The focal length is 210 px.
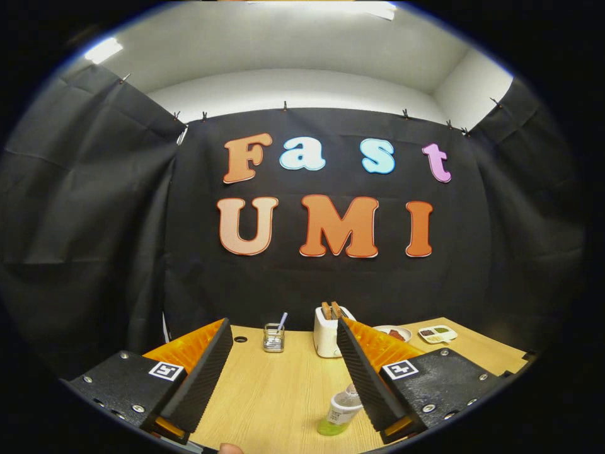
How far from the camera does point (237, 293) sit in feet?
2.888

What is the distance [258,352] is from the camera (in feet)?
1.912

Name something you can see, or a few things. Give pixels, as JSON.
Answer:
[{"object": "counter", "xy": [280, 391]}, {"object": "juice bottle", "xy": [341, 411]}]

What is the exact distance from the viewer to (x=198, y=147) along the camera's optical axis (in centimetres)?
104.1

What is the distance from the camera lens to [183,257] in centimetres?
90.1

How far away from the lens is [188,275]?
0.882m

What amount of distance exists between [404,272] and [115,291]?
1294mm

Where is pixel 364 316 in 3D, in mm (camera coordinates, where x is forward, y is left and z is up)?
(844, -296, -471)

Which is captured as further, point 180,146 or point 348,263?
point 180,146

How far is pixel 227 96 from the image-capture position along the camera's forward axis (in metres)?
1.173

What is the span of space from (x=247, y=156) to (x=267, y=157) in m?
0.114

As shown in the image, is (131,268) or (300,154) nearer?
(131,268)

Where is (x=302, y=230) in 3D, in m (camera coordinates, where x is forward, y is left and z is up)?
(0.923, 0.001, -0.018)

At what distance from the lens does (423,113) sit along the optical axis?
1.178 meters

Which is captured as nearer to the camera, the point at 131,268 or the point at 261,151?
the point at 131,268

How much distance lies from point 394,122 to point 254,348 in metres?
1.569

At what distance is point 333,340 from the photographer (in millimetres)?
557

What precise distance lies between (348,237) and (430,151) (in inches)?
34.45
